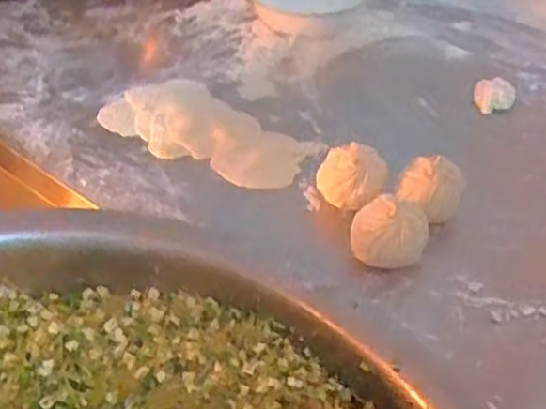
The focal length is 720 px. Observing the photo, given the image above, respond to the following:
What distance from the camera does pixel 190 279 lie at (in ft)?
2.149

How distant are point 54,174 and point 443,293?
45.6cm

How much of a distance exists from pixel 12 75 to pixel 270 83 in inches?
14.42

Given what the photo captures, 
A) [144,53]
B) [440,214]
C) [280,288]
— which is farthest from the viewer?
[144,53]

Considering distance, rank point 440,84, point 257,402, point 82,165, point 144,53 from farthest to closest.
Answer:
point 144,53, point 440,84, point 82,165, point 257,402

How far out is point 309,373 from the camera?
58.0 cm

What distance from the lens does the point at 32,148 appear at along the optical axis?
0.860 m

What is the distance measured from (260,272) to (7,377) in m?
0.227

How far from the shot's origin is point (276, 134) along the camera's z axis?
2.897 feet

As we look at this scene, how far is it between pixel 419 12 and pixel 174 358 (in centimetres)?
83.0

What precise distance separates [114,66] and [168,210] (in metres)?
0.350

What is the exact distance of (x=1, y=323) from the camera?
63.4 cm

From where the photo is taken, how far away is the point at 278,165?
828 millimetres

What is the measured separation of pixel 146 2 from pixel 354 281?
786 millimetres

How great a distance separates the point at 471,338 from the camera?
62.5 centimetres

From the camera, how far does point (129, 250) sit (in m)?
0.656

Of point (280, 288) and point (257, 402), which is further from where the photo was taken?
point (280, 288)

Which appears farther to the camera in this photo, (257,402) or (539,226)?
(539,226)

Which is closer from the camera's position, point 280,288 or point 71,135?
point 280,288

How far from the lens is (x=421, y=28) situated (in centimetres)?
116.6

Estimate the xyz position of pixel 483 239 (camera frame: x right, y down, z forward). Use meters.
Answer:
(0.209, 0.035, 0.718)

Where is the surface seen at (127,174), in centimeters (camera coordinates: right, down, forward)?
(-16.5, -3.5, 80.8)

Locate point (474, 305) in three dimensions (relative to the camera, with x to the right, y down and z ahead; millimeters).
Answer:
(182, 91, 654)
